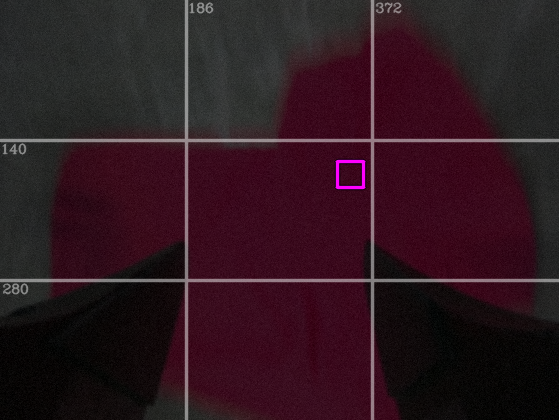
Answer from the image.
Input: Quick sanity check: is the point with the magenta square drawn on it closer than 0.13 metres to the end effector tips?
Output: nope
